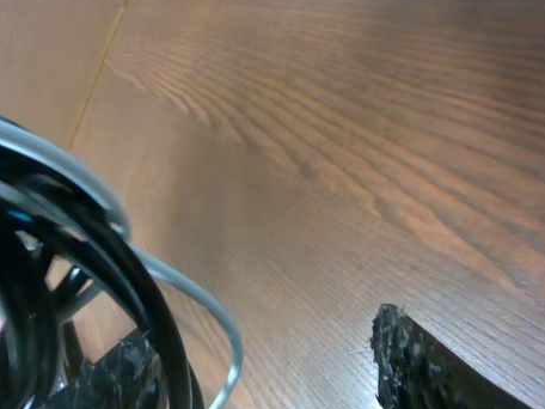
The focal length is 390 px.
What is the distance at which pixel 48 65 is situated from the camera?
0.76m

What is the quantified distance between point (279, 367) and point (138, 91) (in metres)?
0.51

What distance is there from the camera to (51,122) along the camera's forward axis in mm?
804

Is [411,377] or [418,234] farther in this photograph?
[418,234]

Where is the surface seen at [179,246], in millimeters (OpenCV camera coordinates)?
(-104, 48, 432)

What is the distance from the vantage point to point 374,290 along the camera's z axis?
0.25 metres

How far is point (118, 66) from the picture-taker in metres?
0.73

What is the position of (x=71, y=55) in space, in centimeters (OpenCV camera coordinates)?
(-40.9, -30.2, 77.4)

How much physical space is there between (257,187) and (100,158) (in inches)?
17.46

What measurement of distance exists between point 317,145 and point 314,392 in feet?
0.61

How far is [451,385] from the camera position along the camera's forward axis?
6.4 cm

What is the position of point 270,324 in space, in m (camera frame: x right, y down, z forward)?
(-0.002, 0.097, 0.311)

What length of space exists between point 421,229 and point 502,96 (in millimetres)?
89

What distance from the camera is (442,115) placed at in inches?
9.78

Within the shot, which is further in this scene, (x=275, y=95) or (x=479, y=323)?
(x=275, y=95)

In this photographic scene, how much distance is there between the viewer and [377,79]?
11.49 inches

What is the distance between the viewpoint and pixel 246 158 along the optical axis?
1.255 ft

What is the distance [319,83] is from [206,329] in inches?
9.79

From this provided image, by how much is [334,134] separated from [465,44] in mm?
106

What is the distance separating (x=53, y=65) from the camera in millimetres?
763

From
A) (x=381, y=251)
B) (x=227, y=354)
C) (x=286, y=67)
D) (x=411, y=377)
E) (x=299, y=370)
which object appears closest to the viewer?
(x=411, y=377)

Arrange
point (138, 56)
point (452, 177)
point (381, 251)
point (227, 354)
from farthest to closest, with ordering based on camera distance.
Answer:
point (138, 56) > point (227, 354) > point (381, 251) > point (452, 177)

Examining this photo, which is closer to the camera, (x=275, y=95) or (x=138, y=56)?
(x=275, y=95)
